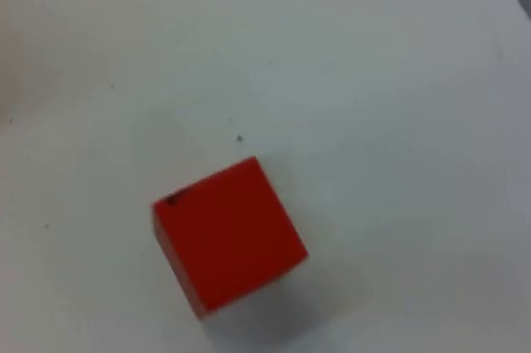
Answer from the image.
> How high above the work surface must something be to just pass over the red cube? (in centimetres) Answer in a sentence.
Its top is 5.1 cm up.
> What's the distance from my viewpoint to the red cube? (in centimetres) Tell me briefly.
Close to 23.0 cm.
